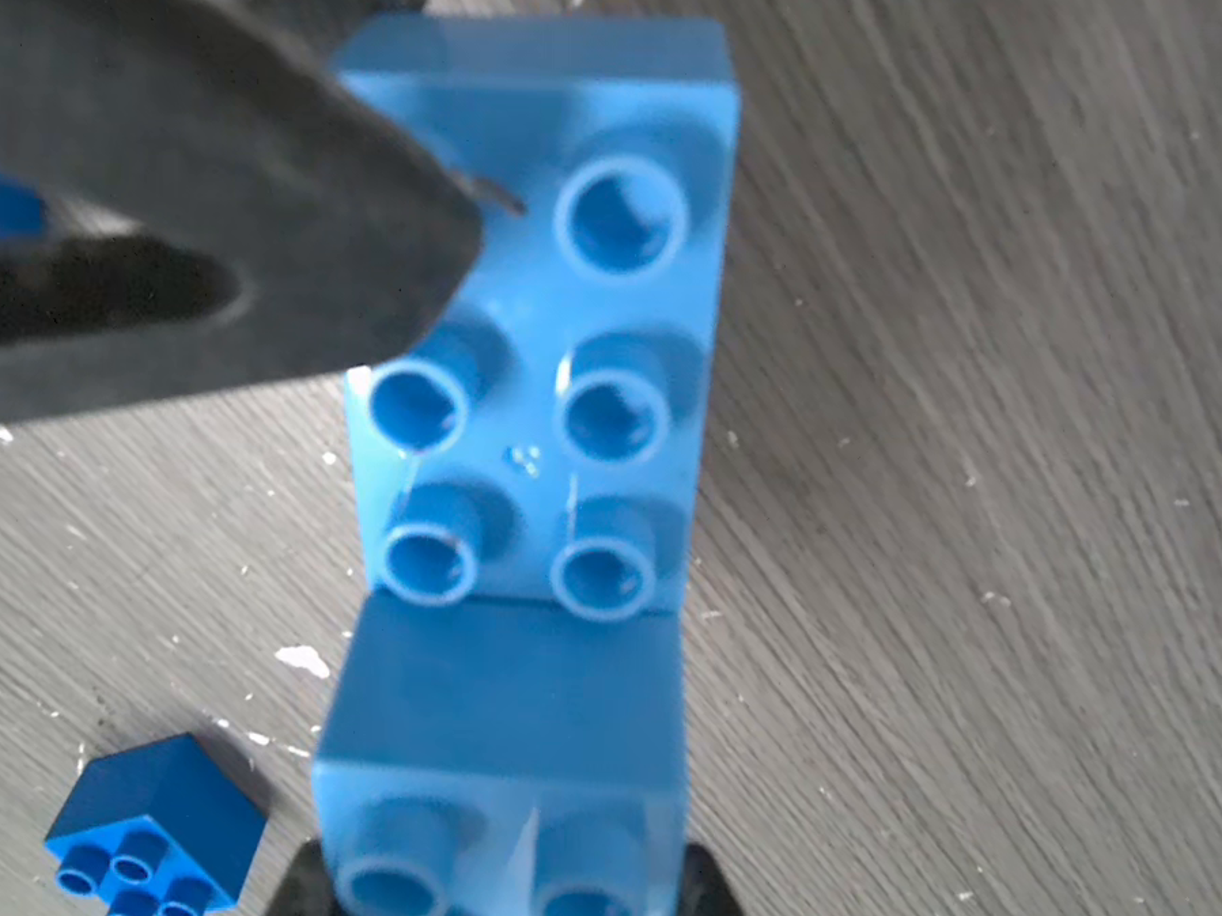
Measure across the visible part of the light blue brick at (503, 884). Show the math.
True span ≈ 2.9 cm
Opposite edges: (337, 884), (677, 884)
Span in pixels = 677 - 337 = 340 px
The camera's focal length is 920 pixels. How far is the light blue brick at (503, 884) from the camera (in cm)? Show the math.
Distance = focal length × true span / span in pixels = 920 × 2.9 / 340 = 7.8 cm
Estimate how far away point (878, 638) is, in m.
0.16
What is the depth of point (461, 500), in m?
0.08
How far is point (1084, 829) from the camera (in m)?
0.18
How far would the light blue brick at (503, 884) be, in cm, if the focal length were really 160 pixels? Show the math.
Distance = focal length × true span / span in pixels = 160 × 2.9 / 340 = 1.4 cm
